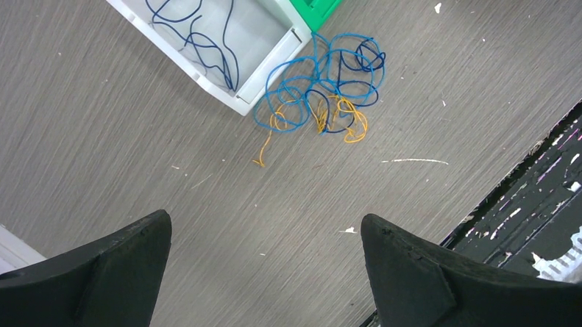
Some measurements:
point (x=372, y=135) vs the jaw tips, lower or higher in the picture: higher
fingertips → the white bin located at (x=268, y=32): 30.2 centimetres
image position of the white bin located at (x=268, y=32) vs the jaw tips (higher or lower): higher
